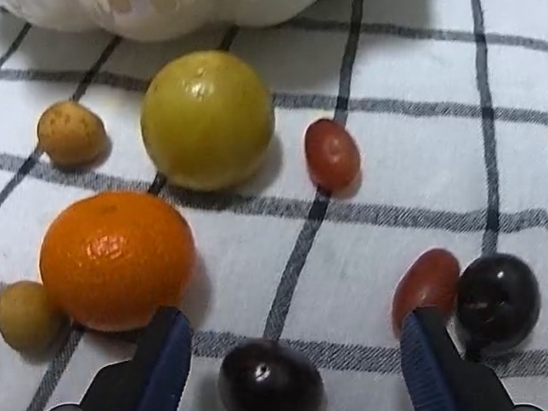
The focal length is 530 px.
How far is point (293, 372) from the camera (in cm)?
12.7
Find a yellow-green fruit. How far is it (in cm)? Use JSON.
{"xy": [206, 118], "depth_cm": 16.3}
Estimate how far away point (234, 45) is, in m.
0.24
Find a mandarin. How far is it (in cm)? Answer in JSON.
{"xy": [116, 258], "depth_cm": 13.2}
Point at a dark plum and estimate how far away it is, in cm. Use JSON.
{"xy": [271, 388], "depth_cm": 12.4}
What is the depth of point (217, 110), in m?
0.16
